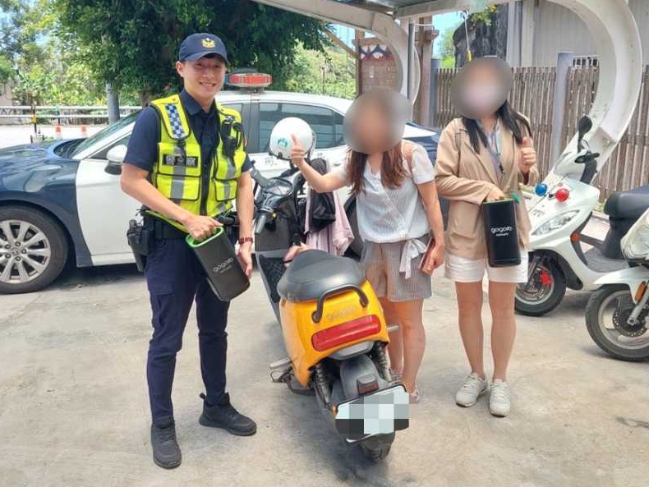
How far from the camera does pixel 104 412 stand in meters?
3.20

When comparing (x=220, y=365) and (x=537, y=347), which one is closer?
(x=220, y=365)

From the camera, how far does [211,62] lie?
2540 mm

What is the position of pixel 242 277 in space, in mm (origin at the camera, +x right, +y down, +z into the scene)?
(-349, 143, 2670)

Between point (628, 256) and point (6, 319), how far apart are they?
13.6ft

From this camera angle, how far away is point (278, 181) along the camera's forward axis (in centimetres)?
355

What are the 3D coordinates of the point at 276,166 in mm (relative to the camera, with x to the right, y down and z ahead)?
(-412, -664, 5321)

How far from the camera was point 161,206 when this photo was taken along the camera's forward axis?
247 centimetres

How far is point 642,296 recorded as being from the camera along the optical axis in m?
3.57

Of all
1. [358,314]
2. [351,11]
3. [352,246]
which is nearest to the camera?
[358,314]

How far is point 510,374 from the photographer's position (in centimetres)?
358

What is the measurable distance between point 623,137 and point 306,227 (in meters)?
5.27

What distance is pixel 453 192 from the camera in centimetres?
296

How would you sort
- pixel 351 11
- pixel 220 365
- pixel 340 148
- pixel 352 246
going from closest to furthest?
pixel 220 365, pixel 352 246, pixel 340 148, pixel 351 11

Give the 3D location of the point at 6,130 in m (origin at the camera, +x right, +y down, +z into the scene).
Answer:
(-11.21, -4.00, 21.88)

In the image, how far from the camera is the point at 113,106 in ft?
35.2

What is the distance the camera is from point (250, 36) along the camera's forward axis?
29.3ft

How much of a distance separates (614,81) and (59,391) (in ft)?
17.8

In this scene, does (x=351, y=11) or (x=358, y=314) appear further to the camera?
(x=351, y=11)

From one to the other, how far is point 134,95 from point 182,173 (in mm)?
8548

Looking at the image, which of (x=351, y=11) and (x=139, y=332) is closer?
(x=139, y=332)

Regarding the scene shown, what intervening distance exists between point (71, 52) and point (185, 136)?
31.6ft

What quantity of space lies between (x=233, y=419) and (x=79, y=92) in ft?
101
